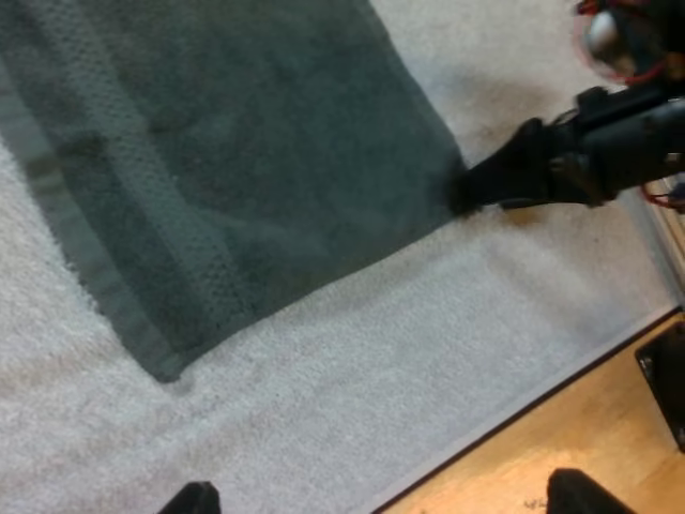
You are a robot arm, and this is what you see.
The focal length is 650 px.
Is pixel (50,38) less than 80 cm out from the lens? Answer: Yes.
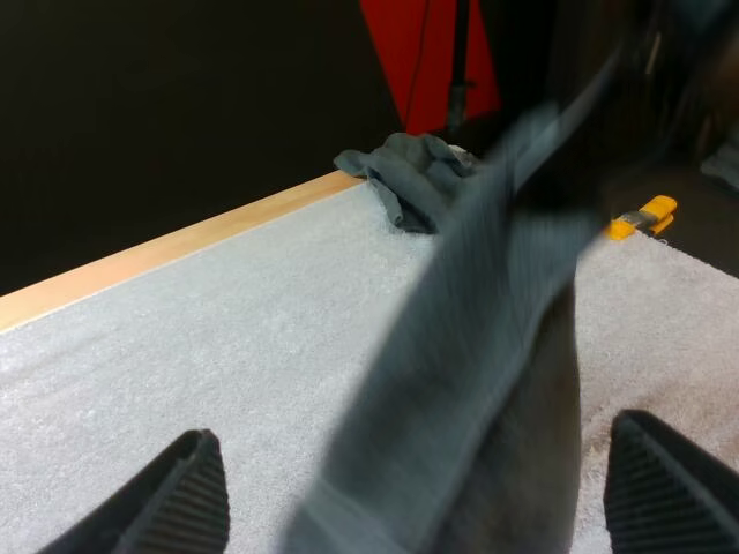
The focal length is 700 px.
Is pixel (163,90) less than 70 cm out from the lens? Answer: No.
